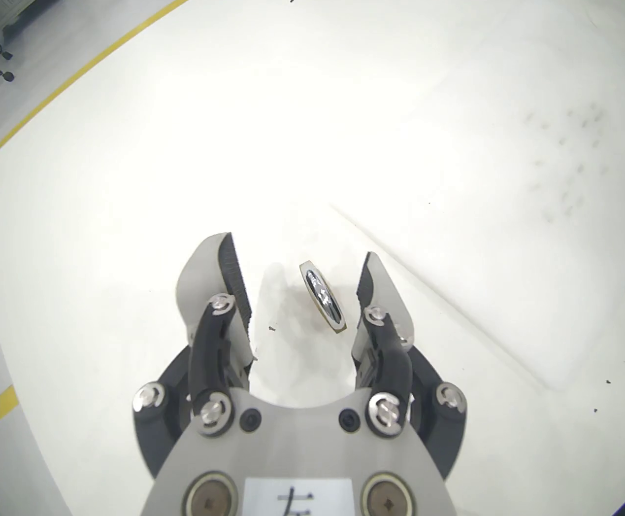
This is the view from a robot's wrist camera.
- straight-line distance the counter at (442, 145) to the point at (532, 453): 8.8 inches
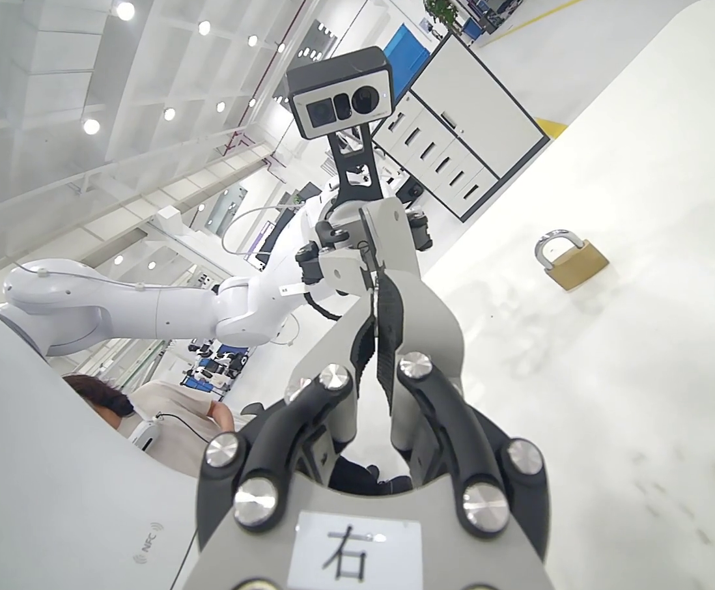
- straight-line distance the padlock at (572, 262) to the point at (518, 166): 84.6 inches
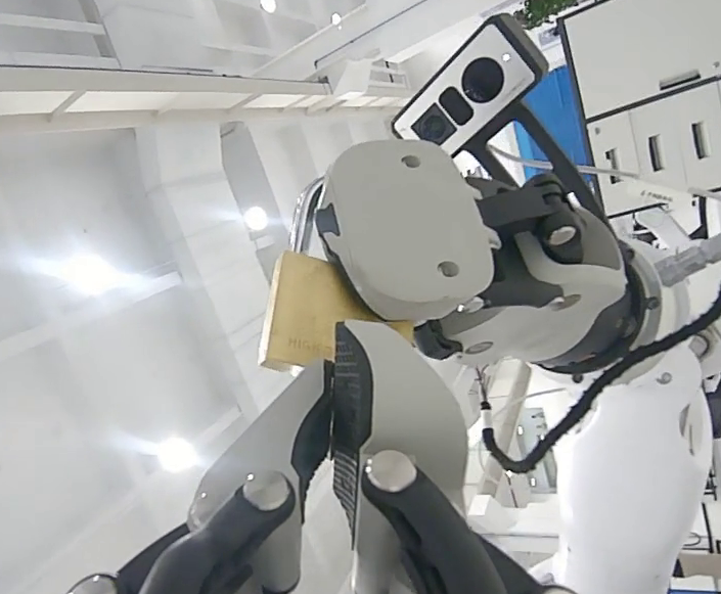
- straight-line distance the point at (82, 499) to the point at (94, 372): 34.7 inches
